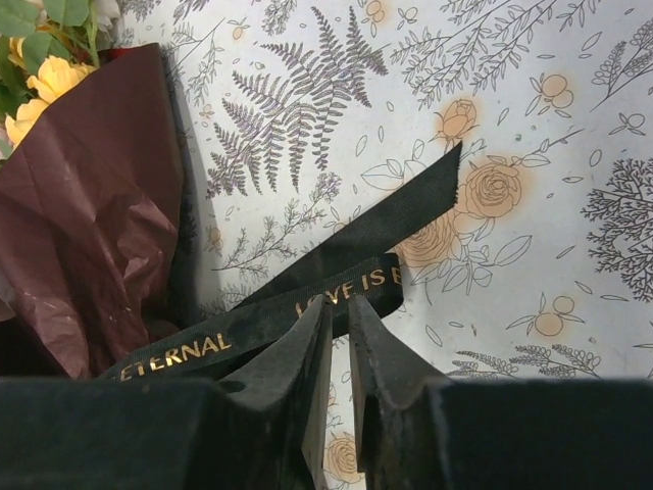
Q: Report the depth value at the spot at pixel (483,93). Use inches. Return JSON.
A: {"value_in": 8}
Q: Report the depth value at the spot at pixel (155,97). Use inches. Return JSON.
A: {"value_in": 12}
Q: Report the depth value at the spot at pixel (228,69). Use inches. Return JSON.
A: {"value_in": 12}
